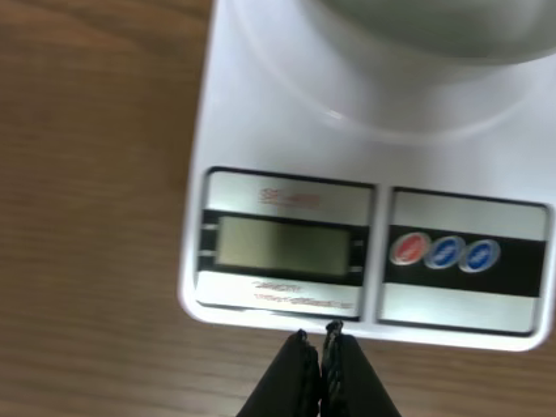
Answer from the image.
Question: If the grey display and the red button near <411, 247> were packed into a tray keeping their left-to-right order from the photo, which end would the grey display go in, right or left?
Answer: left

Question: Listing the red button near <411, 247> and the grey display by position from left to right, someone accidentally reversed the order. Which ended up first, the red button near <411, 247> or the grey display?
Answer: the red button

